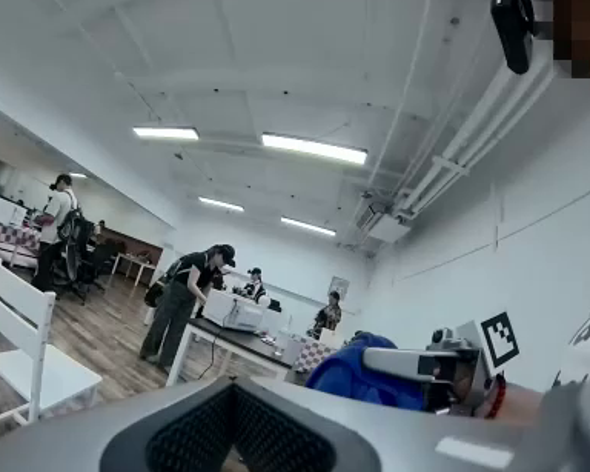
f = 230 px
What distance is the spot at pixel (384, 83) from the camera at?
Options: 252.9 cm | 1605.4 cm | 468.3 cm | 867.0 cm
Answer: 252.9 cm
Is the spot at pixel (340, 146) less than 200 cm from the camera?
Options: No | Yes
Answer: No
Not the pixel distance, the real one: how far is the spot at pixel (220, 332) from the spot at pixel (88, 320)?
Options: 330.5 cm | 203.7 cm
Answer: 203.7 cm
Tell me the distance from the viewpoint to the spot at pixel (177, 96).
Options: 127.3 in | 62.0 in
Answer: 127.3 in
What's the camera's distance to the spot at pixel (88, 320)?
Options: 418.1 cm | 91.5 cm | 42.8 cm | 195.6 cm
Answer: 195.6 cm
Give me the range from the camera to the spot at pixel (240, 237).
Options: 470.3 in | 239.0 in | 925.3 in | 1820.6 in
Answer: 239.0 in
